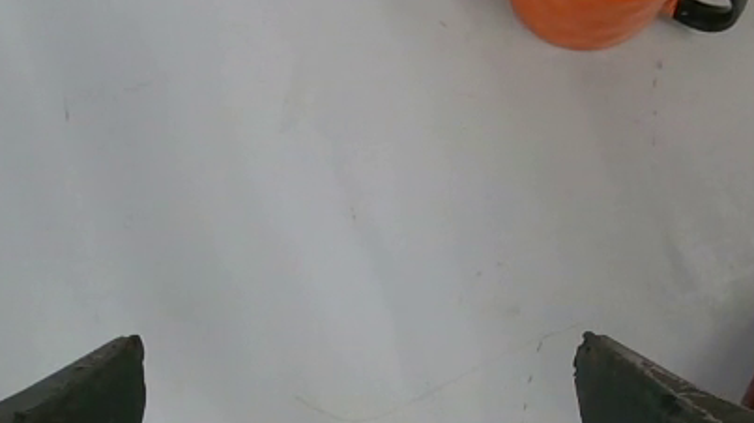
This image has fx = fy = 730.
Q1. If this photo were rotated 360 degrees, which side would the black handle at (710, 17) be on, left or right?
(A) left (B) right
A1. B

Q2. If this photo were printed and then turned round through a full circle, which side would the black handle be on, left or right?
(A) right (B) left
A2. A

